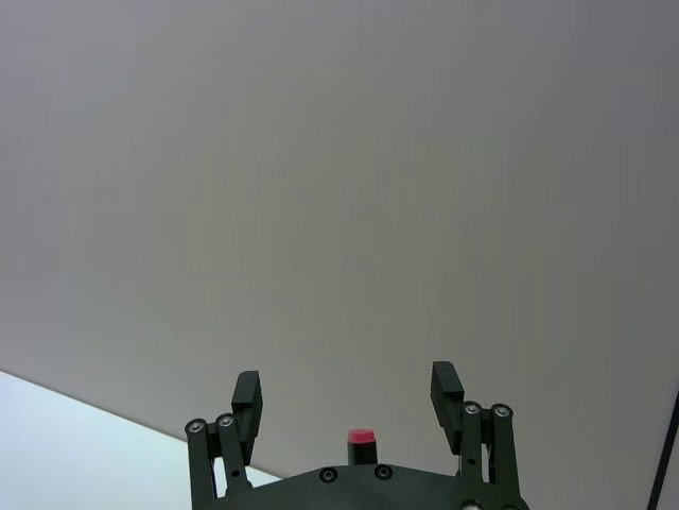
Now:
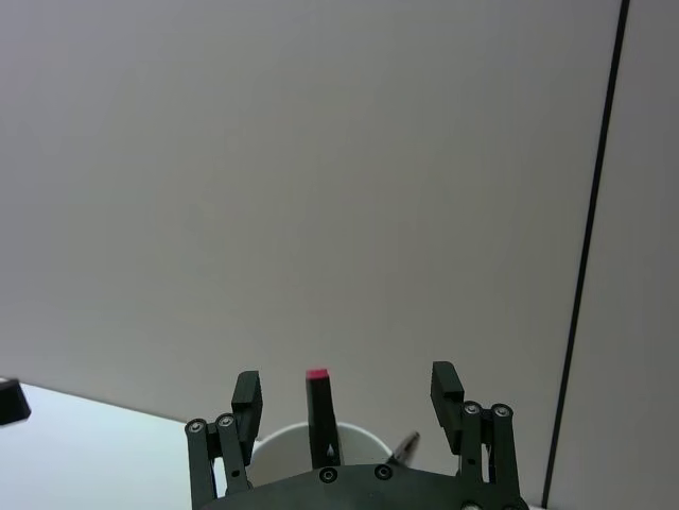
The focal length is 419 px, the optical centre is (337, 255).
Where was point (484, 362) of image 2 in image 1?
[559, 427]
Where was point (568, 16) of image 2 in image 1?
out of view
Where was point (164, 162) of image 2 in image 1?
[202, 173]
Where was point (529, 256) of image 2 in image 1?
[630, 308]
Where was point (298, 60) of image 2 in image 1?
[357, 63]
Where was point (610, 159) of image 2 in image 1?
out of view
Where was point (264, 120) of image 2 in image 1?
[314, 131]
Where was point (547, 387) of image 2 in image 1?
[641, 466]
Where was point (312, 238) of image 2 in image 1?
[361, 267]
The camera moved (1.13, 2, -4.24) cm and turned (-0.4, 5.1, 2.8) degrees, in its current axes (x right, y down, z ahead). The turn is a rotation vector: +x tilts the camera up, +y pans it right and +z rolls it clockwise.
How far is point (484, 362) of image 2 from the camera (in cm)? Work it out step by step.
Same point in image 1: (559, 427)
Lens distortion: small
With the camera's turn undone = (559, 427) rotated by (0.4, -5.1, -2.8) degrees = (520, 407)
Shift in y = 407 - 362 = 45 px
Pixels from centre = 407 - 255 = 152 px
Depth = (focal length * move down - pixels from centre * move ahead) / shift = (419 * 2 - 152 * (-4.24)) / 45 = (838 - (-644.48)) / 45 = 1482.48 / 45 = 32.9 cm
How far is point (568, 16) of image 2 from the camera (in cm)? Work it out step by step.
Same point in image 1: out of view, so can't triangulate
Depth: about 24.0 cm
